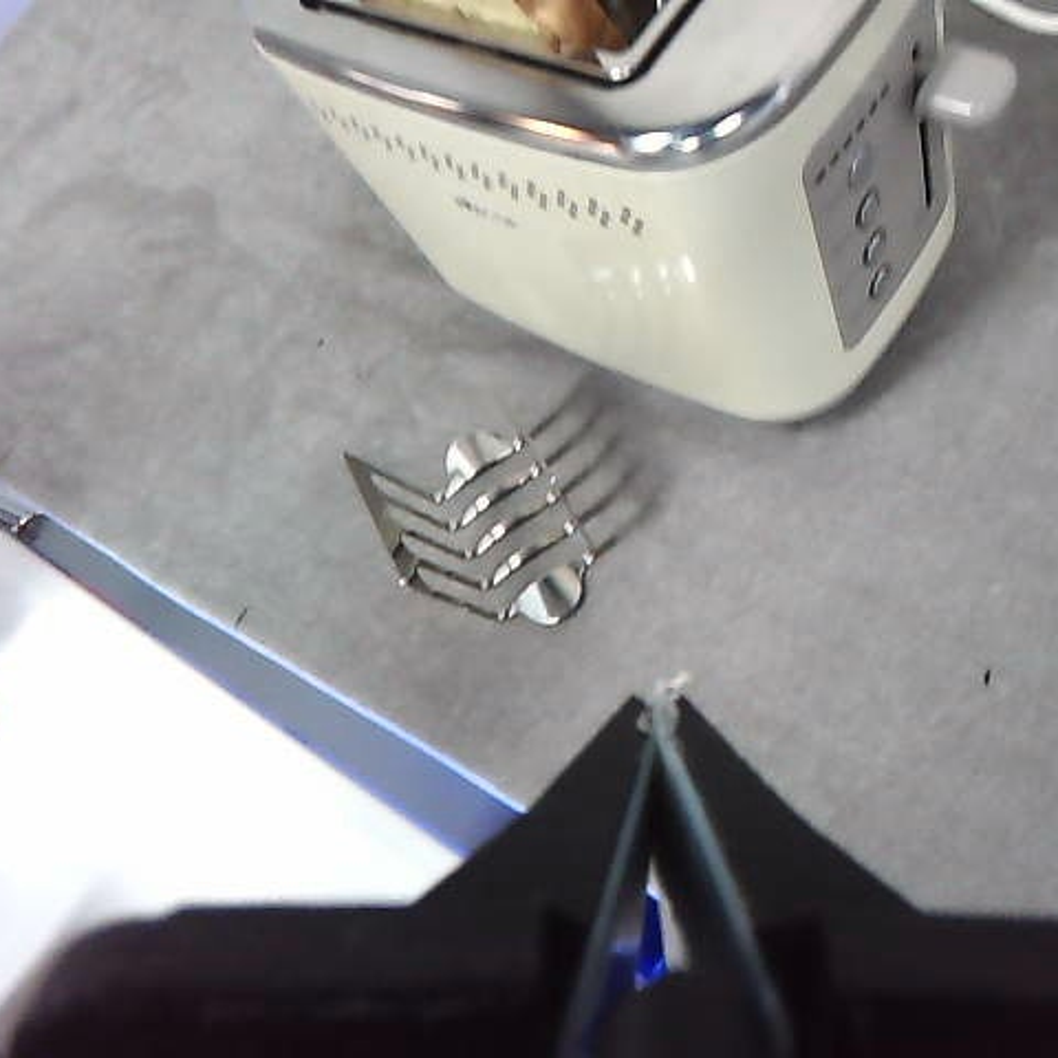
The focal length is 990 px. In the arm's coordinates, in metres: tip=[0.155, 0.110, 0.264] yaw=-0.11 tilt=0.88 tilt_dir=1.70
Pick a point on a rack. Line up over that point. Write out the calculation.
Rack: pixel (488, 530)
Spot straight below the gripper: (861, 919)
Gap right in the image ≈ -0.160 m
Gap up in the image ≈ 0.172 m
Image right, in the arm's axes = (cos(yaw), sin(yaw)) = (cos(-0.11), sin(-0.11)) = (0.994, -0.110)
Image up, in the arm's axes = (-sin(yaw), cos(yaw)) = (0.110, 0.994)
Move = gap right × image right + gap up × image up = -0.160 × (0.994, -0.110) + 0.172 × (0.110, 0.994) = (-0.140, 0.189) m
New position = tip + move = (0.155, 0.110) + (-0.140, 0.189) = (0.015, 0.299) m
Length of the move = √((-0.140)² + 0.189²) = 0.235 m
Lined up before moving (within 0.02 m)? 0.235 ≥ 0.02, so no
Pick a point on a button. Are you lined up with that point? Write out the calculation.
Button: pixel (966, 89)
Spot straight below the gripper: (861, 919)
Gap right in the image ≈ 0.066 m
Gap up in the image ≈ 0.233 m
Image right, in the arm's axes = (cos(yaw), sin(yaw)) = (cos(-0.11), sin(-0.11)) = (0.994, -0.110)
Image up, in the arm's axes = (-sin(yaw), cos(yaw)) = (0.110, 0.994)
Move = gap right × image right + gap up × image up = 0.066 × (0.994, -0.110) + 0.233 × (0.110, 0.994) = (0.091, 0.224) m
New position = tip + move = (0.155, 0.110) + (0.091, 0.224) = (0.246, 0.334) m
Length of the move = √(0.091² + 0.224²) = 0.242 m
Lined up (within 0.02 m)? 0.242 ≥ 0.02, so no
